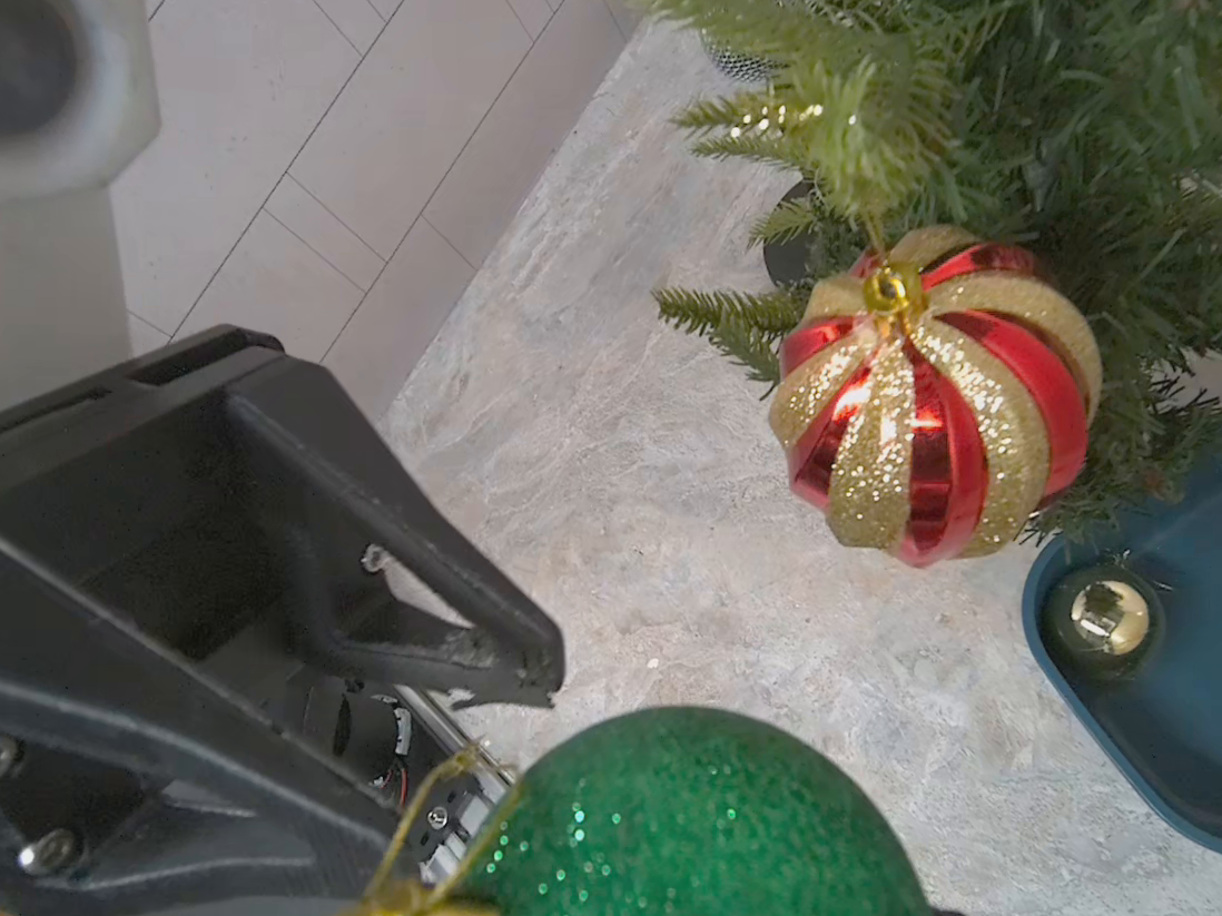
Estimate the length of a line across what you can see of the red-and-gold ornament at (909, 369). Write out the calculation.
True size ≈ 6.7 cm
Endpoints: (828, 278), (1034, 508)
Size in the image = √((1034 − 828)² + (508 − 278)²) = 309 px
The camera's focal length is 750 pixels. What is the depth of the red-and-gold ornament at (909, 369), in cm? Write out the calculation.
Depth = focal length × true size ÷ size in the image = 750 × 6.7 ÷ 309 = 16.3 cm
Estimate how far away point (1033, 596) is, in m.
0.39
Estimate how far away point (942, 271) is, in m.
0.16
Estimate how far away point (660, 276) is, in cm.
68.2
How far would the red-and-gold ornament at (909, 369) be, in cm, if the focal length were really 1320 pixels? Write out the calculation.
Depth = focal length × true size ÷ size in the image = 1320 × 6.7 ÷ 309 = 28.6 cm
